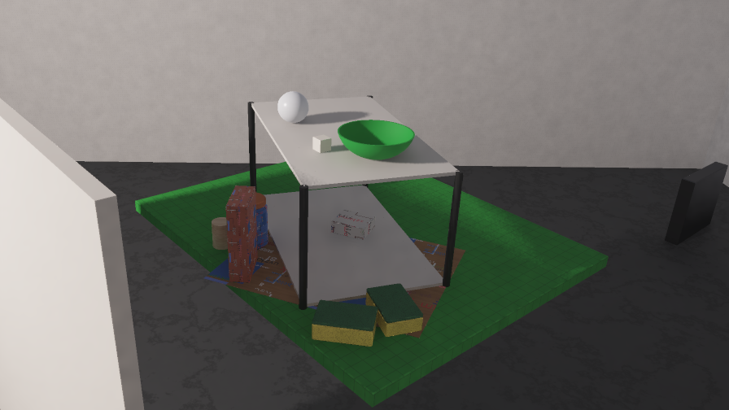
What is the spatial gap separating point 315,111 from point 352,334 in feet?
1.896

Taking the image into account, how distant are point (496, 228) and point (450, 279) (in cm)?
30.0

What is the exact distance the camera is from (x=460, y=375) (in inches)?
93.64

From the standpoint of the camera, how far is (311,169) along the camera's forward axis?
3.849 ft

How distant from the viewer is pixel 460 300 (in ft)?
4.128

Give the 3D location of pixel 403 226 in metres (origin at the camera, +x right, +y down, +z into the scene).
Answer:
(0.093, 0.051, 1.527)

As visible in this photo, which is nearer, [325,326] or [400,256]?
[325,326]

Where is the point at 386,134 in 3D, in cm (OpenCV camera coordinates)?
(4.3, -14.1, 130.0)

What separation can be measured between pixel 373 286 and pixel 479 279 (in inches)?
8.85

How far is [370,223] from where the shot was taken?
146.7 cm

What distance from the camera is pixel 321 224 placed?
4.933ft

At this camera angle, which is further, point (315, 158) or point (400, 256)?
point (400, 256)

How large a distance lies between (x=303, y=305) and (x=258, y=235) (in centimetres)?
24.0

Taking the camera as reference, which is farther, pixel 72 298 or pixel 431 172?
pixel 431 172

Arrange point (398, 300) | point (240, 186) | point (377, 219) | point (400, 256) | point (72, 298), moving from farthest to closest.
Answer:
point (377, 219) > point (400, 256) > point (240, 186) > point (398, 300) > point (72, 298)

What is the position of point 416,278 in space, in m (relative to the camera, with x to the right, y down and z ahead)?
(0.104, 0.148, 1.309)

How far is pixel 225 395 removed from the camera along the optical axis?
7.303 ft

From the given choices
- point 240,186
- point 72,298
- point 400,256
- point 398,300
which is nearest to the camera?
point 72,298

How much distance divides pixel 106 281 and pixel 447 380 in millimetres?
1901

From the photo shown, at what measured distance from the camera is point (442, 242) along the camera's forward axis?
146.8 centimetres

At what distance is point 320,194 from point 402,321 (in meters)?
0.586

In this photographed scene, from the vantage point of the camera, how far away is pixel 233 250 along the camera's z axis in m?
1.246

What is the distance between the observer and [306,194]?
1.104 meters
